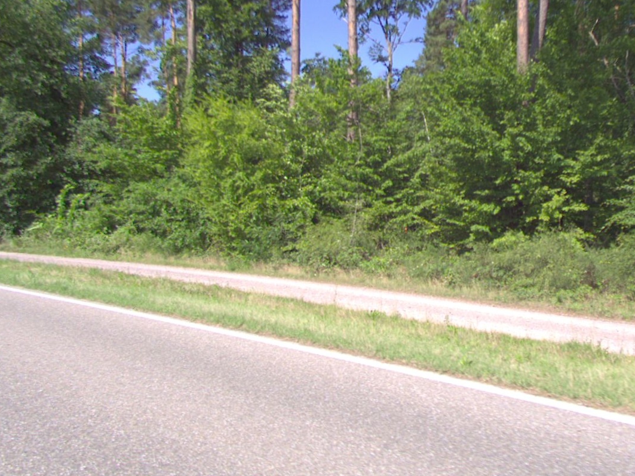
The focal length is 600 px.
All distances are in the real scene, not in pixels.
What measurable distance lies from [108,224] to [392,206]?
630 inches

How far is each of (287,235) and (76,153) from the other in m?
16.3

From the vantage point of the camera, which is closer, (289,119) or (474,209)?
(474,209)

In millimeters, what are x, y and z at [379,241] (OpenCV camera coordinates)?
(2285, 129, 21518)

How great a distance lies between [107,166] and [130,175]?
5.22 feet

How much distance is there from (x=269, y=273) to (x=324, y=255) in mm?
1761

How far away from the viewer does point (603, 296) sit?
1261 cm

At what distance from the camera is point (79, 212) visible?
31257mm

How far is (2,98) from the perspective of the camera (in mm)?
32741

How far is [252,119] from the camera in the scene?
20.4m

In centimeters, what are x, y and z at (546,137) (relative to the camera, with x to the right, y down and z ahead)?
(615, -260, 1519)

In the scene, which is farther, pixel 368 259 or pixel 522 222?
pixel 368 259

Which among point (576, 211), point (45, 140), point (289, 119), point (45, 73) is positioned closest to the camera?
point (576, 211)

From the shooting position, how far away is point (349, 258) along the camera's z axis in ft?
60.8

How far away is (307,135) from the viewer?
2254 cm

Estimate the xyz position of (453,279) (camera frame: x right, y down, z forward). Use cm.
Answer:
(334, 98, 1434)

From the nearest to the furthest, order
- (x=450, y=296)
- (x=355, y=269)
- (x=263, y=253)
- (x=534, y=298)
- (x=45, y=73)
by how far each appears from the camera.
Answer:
(x=534, y=298), (x=450, y=296), (x=355, y=269), (x=263, y=253), (x=45, y=73)

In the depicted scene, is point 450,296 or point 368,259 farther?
point 368,259

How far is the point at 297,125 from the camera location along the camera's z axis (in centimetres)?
2224

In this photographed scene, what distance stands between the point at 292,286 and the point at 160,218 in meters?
11.8

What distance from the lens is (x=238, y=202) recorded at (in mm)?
21201

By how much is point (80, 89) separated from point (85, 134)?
137 inches

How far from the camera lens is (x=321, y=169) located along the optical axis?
24.0m
